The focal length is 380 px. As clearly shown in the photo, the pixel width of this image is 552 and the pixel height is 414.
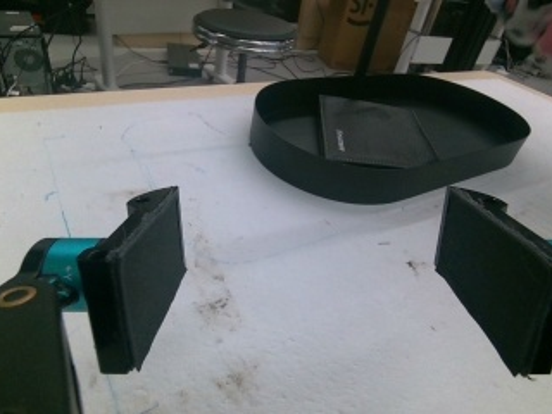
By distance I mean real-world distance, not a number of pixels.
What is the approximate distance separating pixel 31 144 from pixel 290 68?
2.38 m

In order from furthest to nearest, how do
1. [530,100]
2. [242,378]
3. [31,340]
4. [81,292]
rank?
[530,100], [242,378], [81,292], [31,340]

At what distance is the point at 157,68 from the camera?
209.8cm

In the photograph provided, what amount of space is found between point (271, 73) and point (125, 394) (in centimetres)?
235.0

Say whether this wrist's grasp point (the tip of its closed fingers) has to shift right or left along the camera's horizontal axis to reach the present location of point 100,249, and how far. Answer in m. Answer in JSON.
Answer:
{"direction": "left", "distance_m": 0.044}

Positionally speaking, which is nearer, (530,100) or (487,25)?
(530,100)

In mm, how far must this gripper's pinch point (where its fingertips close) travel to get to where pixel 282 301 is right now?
87

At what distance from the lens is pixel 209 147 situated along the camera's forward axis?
294 mm

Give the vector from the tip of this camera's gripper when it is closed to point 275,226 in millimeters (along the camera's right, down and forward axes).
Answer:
(-11, 5, 121)

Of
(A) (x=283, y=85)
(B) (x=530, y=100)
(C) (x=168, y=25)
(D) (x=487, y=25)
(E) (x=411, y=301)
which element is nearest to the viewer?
(E) (x=411, y=301)

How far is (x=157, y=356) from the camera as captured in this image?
15.8cm

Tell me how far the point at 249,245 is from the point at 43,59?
147.8 cm

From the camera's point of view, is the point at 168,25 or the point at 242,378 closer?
the point at 242,378

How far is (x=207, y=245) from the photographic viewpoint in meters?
0.21

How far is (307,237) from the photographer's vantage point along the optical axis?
0.23 meters

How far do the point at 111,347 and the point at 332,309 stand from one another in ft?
0.44

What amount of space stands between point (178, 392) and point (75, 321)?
0.186 feet

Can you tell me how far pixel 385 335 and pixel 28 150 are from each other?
25.4cm

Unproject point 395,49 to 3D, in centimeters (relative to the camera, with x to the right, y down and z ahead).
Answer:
(77.8, -102.4, 241.5)

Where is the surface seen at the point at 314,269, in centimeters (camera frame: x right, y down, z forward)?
(2.2, 3.5, 21.1)

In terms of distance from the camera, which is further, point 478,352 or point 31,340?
point 478,352

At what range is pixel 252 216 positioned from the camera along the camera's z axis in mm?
238

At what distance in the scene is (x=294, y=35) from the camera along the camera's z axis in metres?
1.13

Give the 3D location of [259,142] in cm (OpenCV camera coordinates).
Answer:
(-1.2, -4.8, 28.1)

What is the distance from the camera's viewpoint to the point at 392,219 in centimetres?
26.0

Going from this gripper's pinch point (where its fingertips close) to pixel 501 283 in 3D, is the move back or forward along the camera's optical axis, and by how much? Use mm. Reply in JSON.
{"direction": "back", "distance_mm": 32}

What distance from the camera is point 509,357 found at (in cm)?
7.9
